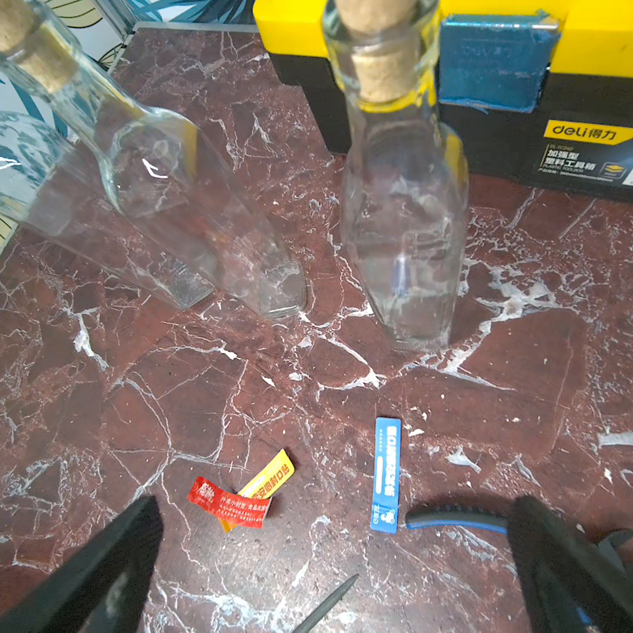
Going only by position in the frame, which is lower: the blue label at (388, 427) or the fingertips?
The fingertips.

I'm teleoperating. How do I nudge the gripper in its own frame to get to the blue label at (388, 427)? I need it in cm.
Right: 4.7cm, down: 12.9cm, forward: 16.8cm.

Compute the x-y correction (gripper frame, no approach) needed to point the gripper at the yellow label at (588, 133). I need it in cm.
Right: 18.3cm, up: 8.1cm.

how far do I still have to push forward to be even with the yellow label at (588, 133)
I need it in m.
About 0.221m.

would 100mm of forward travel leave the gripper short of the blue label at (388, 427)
Yes.

